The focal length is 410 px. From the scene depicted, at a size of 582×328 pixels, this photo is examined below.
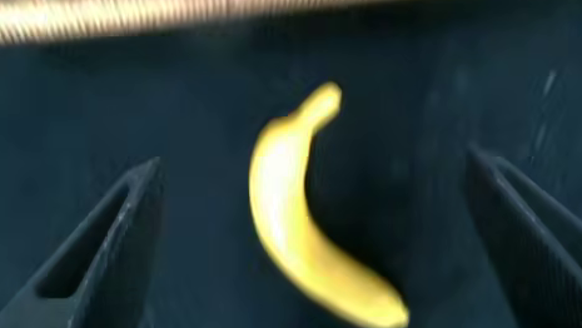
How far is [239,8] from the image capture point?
0.178 metres

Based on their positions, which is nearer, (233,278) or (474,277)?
(233,278)

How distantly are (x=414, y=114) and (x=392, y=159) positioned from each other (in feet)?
0.110

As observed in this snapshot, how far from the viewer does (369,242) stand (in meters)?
0.298

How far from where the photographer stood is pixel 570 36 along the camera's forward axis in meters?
0.273

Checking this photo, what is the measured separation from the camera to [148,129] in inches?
9.85

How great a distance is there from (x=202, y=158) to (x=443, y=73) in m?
0.167

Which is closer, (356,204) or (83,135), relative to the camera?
(83,135)

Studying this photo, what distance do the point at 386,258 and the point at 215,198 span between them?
136mm

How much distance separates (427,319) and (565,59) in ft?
0.709

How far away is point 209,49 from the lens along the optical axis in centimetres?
24.2

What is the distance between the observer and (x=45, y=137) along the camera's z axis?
24.2 centimetres

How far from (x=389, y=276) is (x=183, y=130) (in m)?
0.187

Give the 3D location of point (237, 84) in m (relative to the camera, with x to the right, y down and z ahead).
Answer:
(-0.033, -0.049, 0.250)

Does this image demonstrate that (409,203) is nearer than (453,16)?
No

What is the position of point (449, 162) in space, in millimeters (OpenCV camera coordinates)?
(112, -1, 287)

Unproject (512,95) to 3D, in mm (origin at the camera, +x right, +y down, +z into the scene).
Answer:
(151, -46, 280)

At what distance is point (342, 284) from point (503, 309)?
0.163 metres

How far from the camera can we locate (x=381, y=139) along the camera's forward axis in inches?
10.84

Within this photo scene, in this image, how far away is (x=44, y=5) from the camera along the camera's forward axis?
0.540ft

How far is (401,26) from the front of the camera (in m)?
0.255

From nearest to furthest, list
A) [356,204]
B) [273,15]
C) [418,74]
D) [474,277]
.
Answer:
1. [273,15]
2. [418,74]
3. [356,204]
4. [474,277]

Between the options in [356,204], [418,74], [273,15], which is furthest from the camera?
[356,204]
